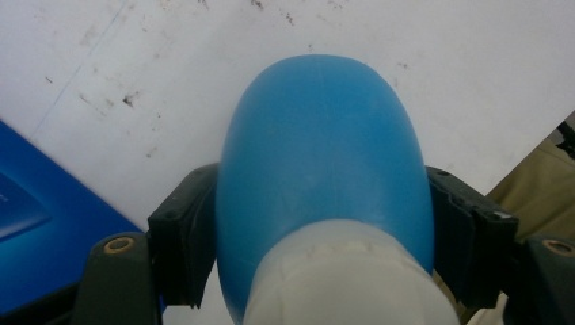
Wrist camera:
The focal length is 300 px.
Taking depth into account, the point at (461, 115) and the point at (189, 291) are 8.9 inches apart.
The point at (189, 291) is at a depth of 3.0 inches.
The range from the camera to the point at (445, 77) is 8.5 inches.
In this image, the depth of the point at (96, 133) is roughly 8.7 inches.
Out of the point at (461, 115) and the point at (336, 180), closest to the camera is the point at (336, 180).
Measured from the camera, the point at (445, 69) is 8.5 inches away.
